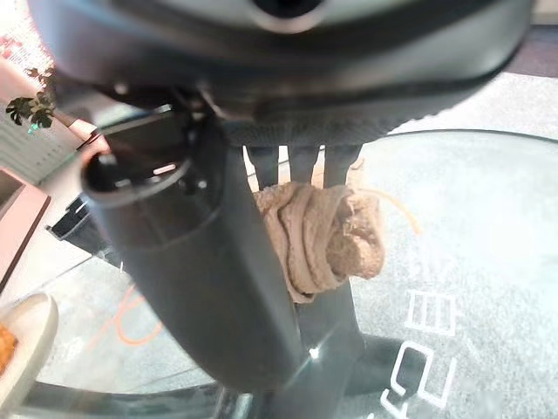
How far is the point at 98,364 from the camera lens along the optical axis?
24.8 centimetres

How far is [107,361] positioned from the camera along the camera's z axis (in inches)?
9.62

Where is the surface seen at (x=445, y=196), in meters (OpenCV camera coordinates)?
(0.108, -0.015, 0.169)

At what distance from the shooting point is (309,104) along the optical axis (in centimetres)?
5.4

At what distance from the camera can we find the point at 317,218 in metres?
0.102

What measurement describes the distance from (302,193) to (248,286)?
4.9cm

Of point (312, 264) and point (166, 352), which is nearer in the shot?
point (312, 264)

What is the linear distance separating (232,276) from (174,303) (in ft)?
0.056

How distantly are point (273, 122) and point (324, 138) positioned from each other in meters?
0.015

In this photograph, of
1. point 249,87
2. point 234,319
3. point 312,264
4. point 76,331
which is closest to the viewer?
point 249,87

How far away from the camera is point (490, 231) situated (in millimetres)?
142

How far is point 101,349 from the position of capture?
26.1 cm

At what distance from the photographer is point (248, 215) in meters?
0.070

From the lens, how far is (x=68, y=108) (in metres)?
0.052

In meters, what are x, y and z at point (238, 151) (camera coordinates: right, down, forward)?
(-0.011, -0.018, 0.069)

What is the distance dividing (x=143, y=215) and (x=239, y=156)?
0.090 feet

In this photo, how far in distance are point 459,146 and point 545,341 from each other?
0.439 feet

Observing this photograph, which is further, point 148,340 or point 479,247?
point 148,340

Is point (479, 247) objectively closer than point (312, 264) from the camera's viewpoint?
No

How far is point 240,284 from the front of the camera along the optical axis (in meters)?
0.073

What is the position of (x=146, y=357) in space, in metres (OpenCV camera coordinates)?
(-0.114, 0.117, 0.224)

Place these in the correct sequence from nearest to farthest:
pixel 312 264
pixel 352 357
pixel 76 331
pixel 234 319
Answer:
pixel 234 319, pixel 312 264, pixel 352 357, pixel 76 331

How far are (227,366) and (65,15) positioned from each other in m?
0.093
